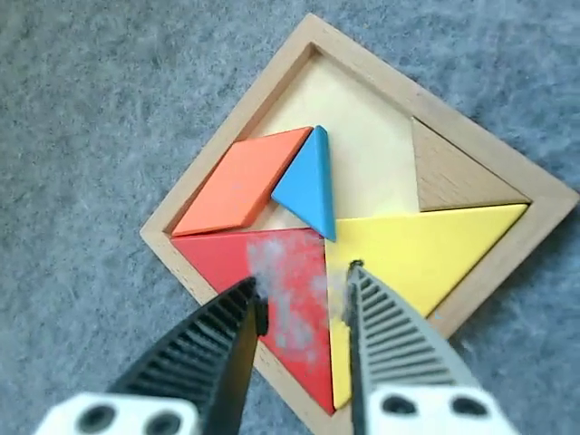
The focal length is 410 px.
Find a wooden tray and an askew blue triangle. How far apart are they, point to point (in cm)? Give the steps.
Wooden tray: pixel (236, 134), depth ≈ 17.1 cm
Askew blue triangle: pixel (308, 186), depth ≈ 15.2 cm
Difference across the image ≈ 3.7 cm
Depth difference = 17.1 − 15.2 = 1.9 cm
Distance = √(difference across the image² + depth difference²) = √(3.7² + 1.9²) = 4.2 cm
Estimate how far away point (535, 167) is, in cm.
13.2
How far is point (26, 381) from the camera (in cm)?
20.5
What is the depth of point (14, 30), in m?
0.24
